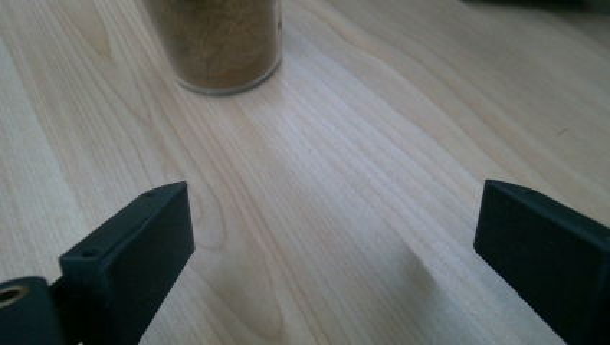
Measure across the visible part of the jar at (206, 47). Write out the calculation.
Physical size ~ 4.6 cm
Edges: (158, 47), (279, 47)
Size in the image = 279 - 158 = 121 px
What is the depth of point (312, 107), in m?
0.129
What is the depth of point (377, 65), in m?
0.141
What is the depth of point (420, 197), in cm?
11.3
